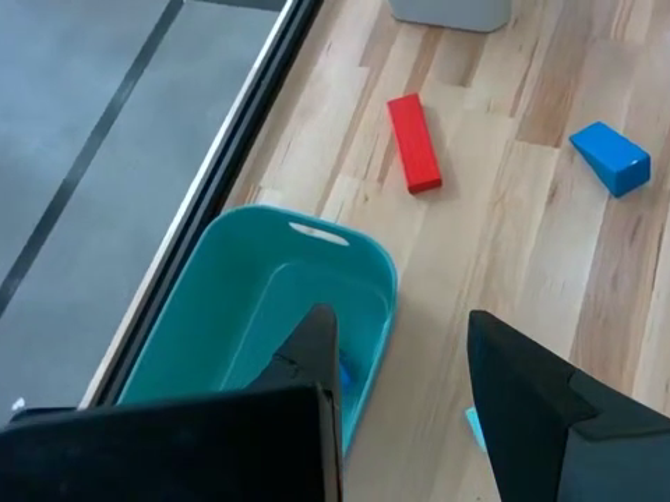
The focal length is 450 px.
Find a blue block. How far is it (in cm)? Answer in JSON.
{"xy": [620, 162], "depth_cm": 33.7}
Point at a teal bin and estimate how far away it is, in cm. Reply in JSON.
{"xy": [278, 262], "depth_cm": 37.6}
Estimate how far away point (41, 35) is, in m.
1.946
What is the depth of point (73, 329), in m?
1.435
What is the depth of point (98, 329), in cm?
141.5
